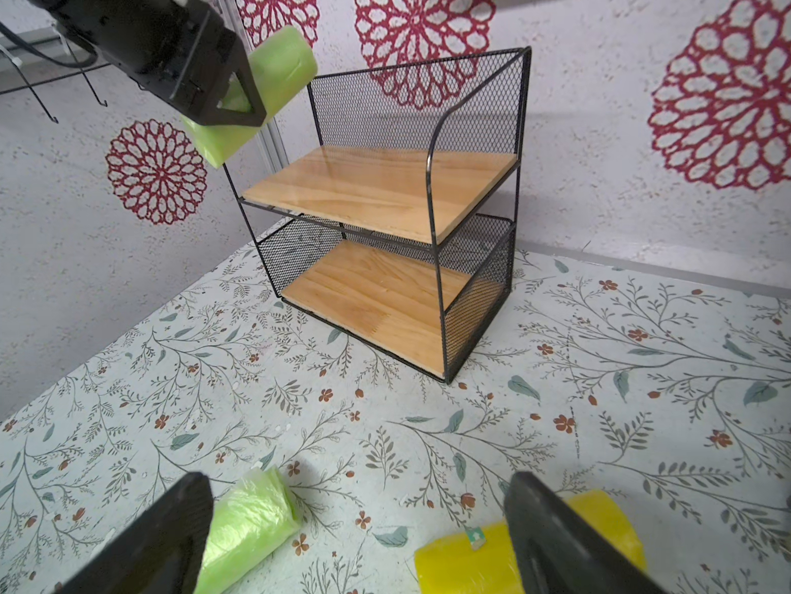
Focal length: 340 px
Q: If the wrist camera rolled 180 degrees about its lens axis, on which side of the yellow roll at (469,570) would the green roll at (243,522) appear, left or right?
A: Right
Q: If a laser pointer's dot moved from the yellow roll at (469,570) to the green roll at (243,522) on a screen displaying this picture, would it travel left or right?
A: Left
